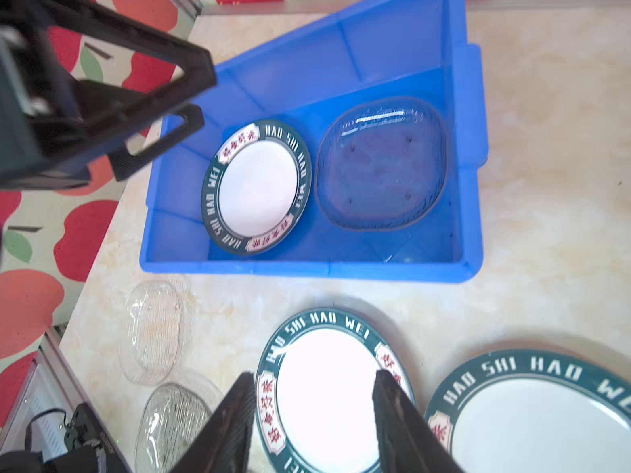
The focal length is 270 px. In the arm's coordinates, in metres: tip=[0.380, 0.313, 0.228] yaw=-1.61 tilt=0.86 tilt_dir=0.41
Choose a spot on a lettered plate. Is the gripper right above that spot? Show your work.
Lettered plate: at (531, 416)
Spot straight below the gripper: (402, 339)
Gap right in the image ≈ 0.094 m
Gap up in the image ≈ -0.051 m
Image right, in the arm's axes = (cos(yaw), sin(yaw)) = (cos(-1.61), sin(-1.61)) = (-0.039, -0.999)
Image up, in the arm's axes = (-sin(yaw), cos(yaw)) = (0.999, -0.039)
Move = gap right × image right + gap up × image up = 0.094 × (-0.039, -0.999) + (-0.051) × (0.999, -0.039) = (-0.055, -0.092) m
New position = tip + move = (0.380, 0.313) + (-0.055, -0.092) = (0.325, 0.221) m
Length of the move = √((-0.055)² + (-0.092)²) = 0.107 m
Lined up (within 0.02 m)? 0.107 ≥ 0.02, so no
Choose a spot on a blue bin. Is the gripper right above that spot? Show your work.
Blue bin: at (385, 49)
Spot straight below the gripper: (402, 339)
Gap right in the image ≈ 0.017 m, ignoring height (the point only appears left of the landing spot because of the viewpoint)
Gap up in the image ≈ 0.277 m
Image right, in the arm's axes = (cos(yaw), sin(yaw)) = (cos(-1.61), sin(-1.61)) = (-0.039, -0.999)
Image up, in the arm's axes = (-sin(yaw), cos(yaw)) = (0.999, -0.039)
Move = gap right × image right + gap up × image up = 0.017 × (-0.039, -0.999) + 0.277 × (0.999, -0.039) = (0.276, -0.028) m
New position = tip + move = (0.380, 0.313) + (0.276, -0.028) = (0.656, 0.285) m
Length of the move = √(0.276² + (-0.028)²) = 0.277 m
Lined up (within 0.02 m)? 0.277 ≥ 0.02, so no
